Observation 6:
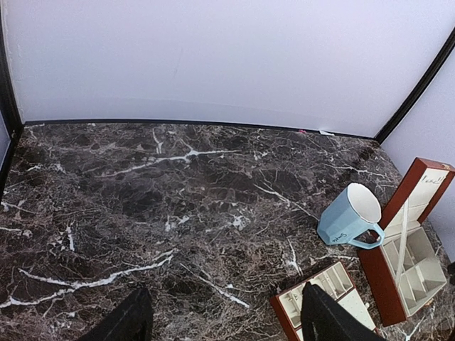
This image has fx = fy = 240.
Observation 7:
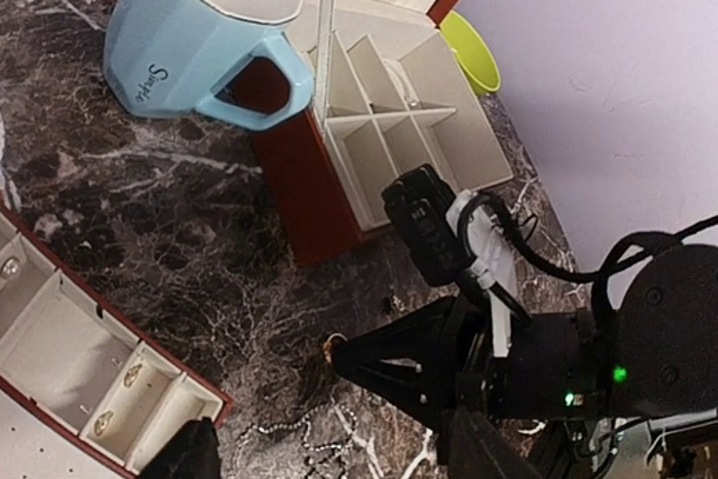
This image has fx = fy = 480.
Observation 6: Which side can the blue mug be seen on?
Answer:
Right
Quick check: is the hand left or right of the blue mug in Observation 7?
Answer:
Right
